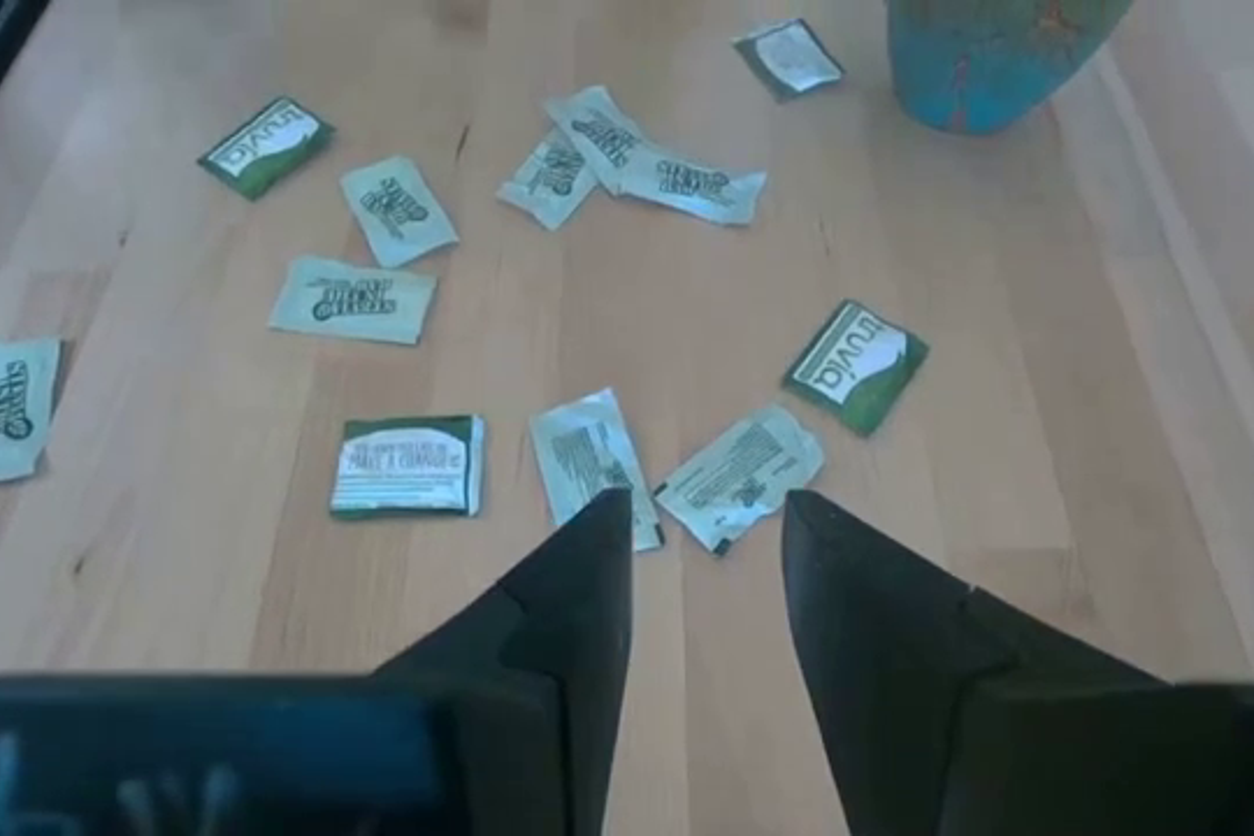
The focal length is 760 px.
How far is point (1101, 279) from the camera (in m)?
0.325
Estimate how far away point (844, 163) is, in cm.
35.3
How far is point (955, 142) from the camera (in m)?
0.362
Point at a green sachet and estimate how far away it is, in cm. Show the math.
Position in the image: (860, 361)
Opposite edges: (814, 337), (899, 394)
Span in the image = sqrt((899 - 814)^2 + (394 - 337)^2) = 102 px
Physical span ≈ 4.0 cm
Distance = focal length * physical span / span in the image = 760 * 4.0 / 102 = 29.8 cm
